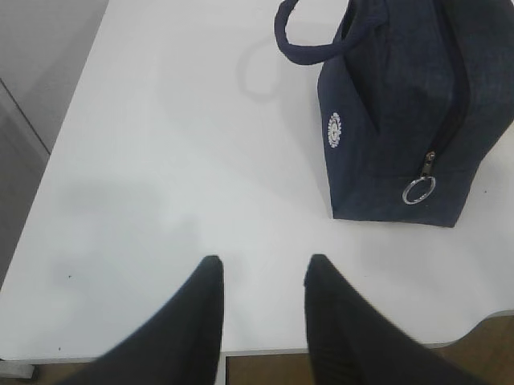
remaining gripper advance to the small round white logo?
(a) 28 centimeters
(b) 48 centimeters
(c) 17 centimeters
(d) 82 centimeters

a

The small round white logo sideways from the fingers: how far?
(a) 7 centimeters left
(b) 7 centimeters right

b

